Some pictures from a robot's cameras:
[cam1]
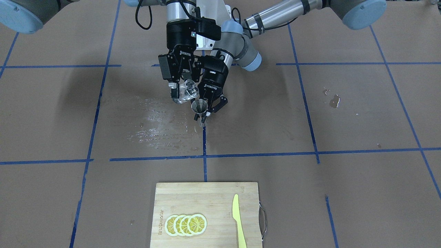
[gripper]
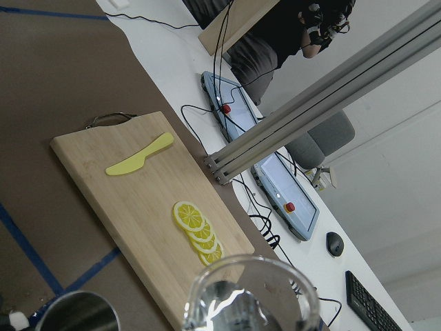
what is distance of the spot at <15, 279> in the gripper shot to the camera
Roughly 32.4cm.
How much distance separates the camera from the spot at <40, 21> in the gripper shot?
Roughly 52.9cm.
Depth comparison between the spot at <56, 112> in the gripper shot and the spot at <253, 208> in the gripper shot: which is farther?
The spot at <253, 208> in the gripper shot.
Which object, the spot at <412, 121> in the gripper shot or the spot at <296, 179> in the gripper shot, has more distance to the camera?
The spot at <412, 121> in the gripper shot.
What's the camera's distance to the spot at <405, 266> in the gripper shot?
Roughly 235.5cm.
